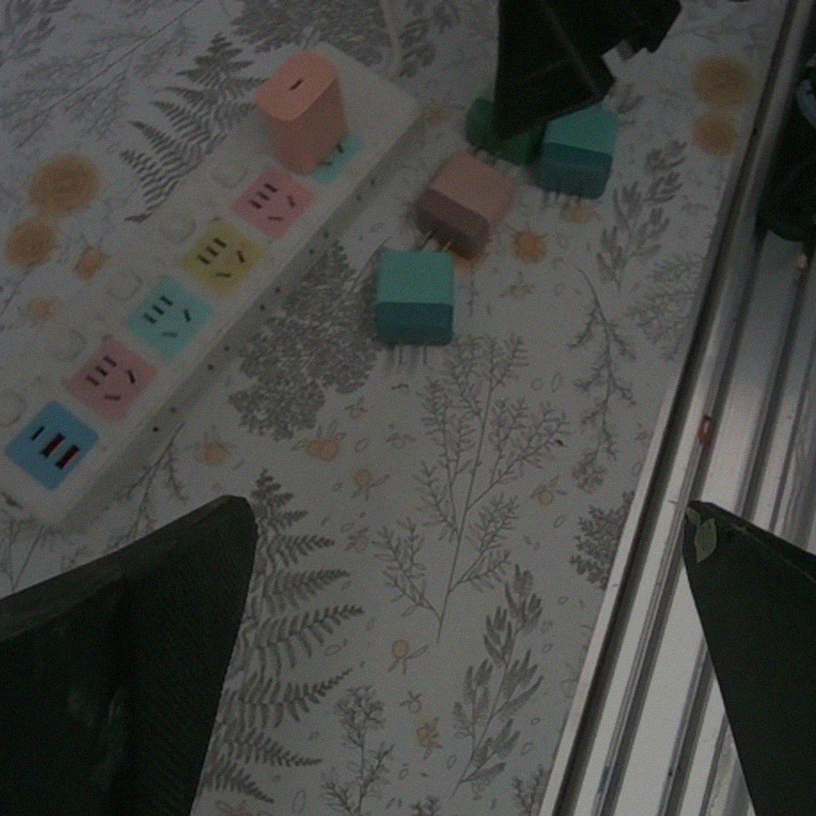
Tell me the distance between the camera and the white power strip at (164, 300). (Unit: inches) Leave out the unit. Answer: 14.2
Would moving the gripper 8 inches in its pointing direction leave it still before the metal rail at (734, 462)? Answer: no
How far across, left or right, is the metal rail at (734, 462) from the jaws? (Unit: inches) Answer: 5.8 right
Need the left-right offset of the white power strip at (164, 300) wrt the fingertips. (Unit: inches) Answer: 6.2 left
